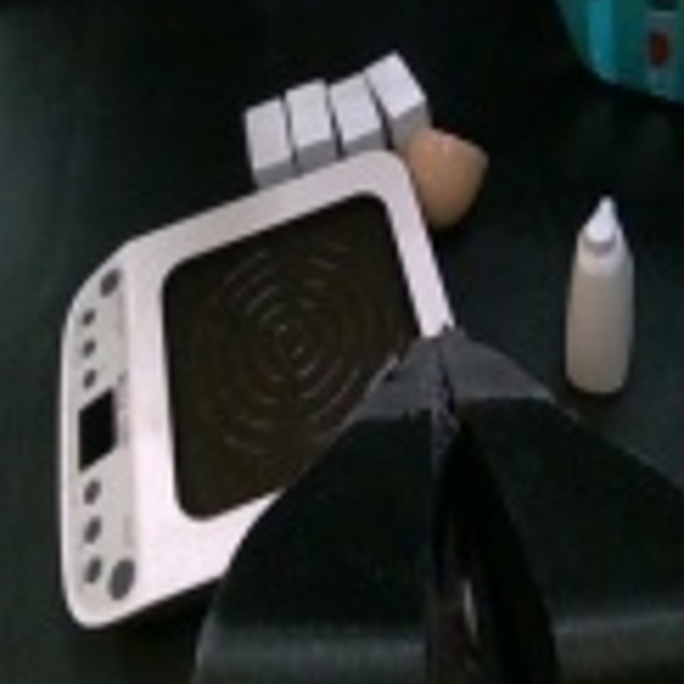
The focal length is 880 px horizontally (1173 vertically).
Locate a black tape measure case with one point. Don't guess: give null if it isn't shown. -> null
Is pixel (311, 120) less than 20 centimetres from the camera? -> nope
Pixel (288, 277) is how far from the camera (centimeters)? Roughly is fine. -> 43 centimetres
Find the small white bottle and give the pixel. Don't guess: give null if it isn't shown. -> (602, 294)
